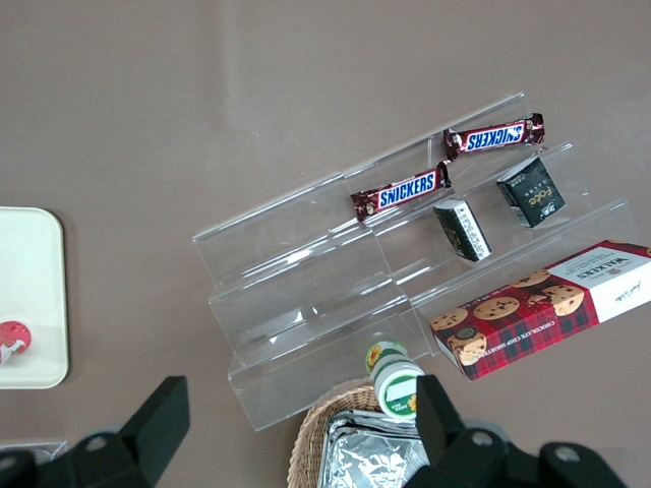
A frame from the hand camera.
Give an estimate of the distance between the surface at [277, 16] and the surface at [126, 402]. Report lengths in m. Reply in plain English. It comes to 0.582 m.
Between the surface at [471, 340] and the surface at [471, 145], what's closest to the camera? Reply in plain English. The surface at [471, 340] is closer.
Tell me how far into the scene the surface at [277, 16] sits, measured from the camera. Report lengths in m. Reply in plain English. The depth is 0.543 m.
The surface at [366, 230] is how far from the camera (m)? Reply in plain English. 0.559 m or so.
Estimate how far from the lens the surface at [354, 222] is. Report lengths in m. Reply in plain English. The surface at [354, 222] sits about 0.579 m away.
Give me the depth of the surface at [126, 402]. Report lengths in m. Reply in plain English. Depth: 0.590 m.
